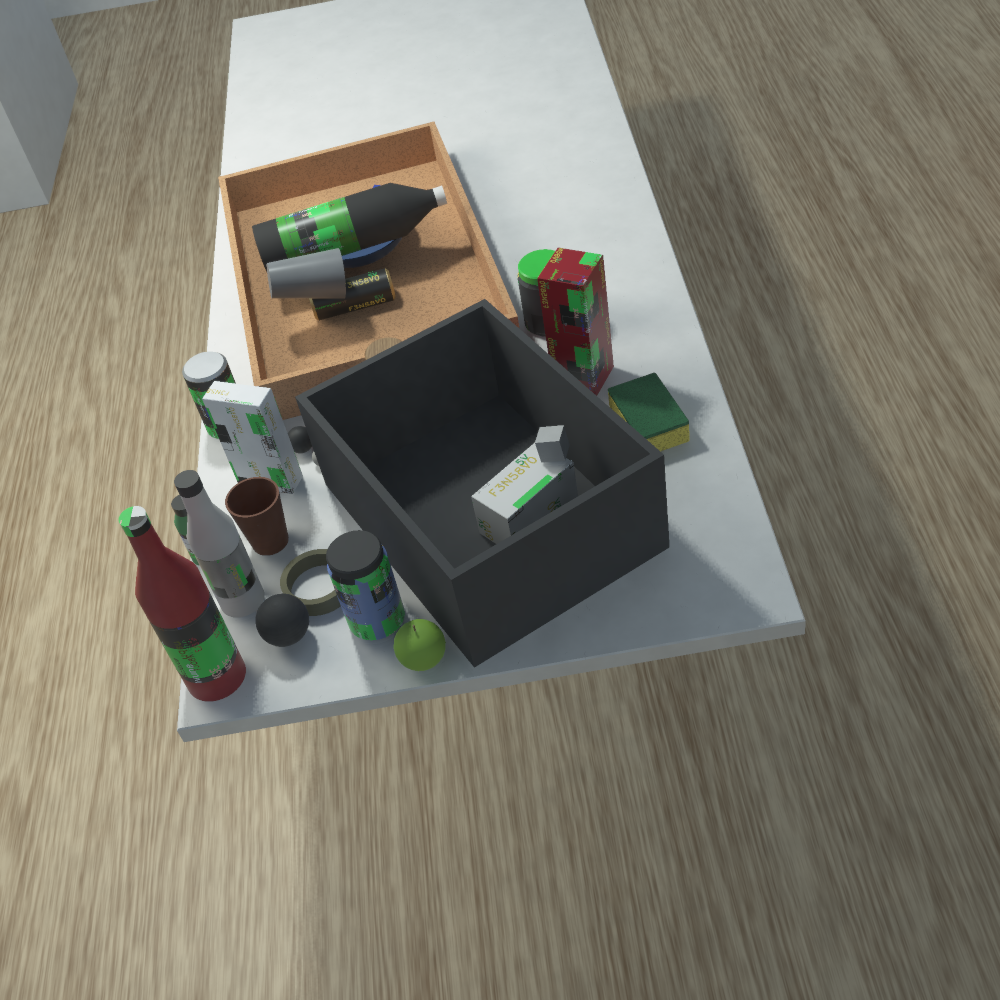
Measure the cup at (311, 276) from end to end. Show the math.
Real size: about 11.5 cm
Edges: (268, 282), (343, 272)
Size in pixels = sqrt((343 - 268)^2 + (282 - 272)^2) = 76 px
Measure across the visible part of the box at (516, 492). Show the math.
Real size: about 14.3 cm
Edges: (476, 516), (571, 461)
Size in pixels = sqrt((571 - 476)^2 + (516 - 461)^2) = 110 px
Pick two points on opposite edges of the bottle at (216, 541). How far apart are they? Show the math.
Real size: about 5.7 cm
Edges: (194, 552), (237, 533)
Size in pixels = sqrt((237 - 194)^2 + (552 - 533)^2) = 47 px
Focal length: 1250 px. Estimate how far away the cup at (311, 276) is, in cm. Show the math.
Distance from the camera = focal length * real size / size in pixels = 1250 * 11.5 / 76 = 189.1 cm
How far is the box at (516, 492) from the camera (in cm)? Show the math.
Distance from the camera = focal length * real size / size in pixels = 1250 * 14.3 / 110 = 162.5 cm
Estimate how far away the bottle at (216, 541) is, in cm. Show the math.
Distance from the camera = focal length * real size / size in pixels = 1250 * 5.7 / 47 = 151.6 cm
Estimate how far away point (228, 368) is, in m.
1.803
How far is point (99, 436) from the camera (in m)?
2.976
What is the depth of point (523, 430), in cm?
178.6
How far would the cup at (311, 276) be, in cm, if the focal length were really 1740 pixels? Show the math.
Distance from the camera = focal length * real size / size in pixels = 1740 * 11.5 / 76 = 263.3 cm
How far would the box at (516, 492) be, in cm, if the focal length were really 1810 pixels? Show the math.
Distance from the camera = focal length * real size / size in pixels = 1810 * 14.3 / 110 = 235.3 cm
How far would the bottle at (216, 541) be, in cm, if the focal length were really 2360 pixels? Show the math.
Distance from the camera = focal length * real size / size in pixels = 2360 * 5.7 / 47 = 286.2 cm
